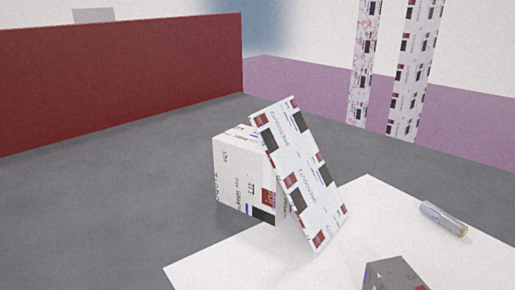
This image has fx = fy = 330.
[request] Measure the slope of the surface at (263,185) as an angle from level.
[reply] Around 90 deg.
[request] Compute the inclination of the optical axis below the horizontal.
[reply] Around 25 deg.
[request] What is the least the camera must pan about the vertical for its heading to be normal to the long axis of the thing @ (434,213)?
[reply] Around 66 deg.
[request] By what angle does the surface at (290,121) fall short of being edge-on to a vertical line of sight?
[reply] Around 33 deg.
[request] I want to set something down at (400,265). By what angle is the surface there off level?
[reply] Around 0 deg.
